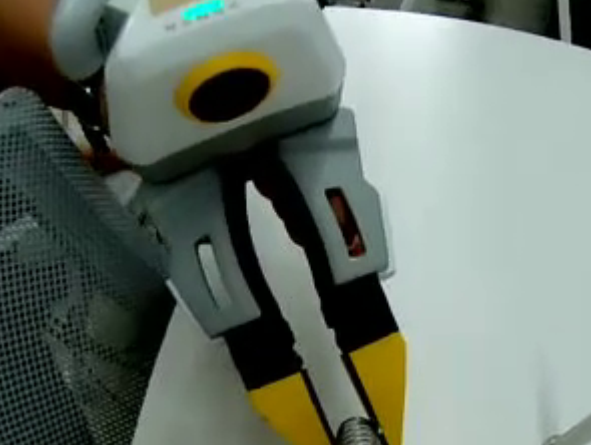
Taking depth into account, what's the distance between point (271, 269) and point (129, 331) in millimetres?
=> 100
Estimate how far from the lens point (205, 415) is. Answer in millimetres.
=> 203
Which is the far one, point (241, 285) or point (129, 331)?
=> point (129, 331)
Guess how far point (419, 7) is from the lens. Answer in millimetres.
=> 2094
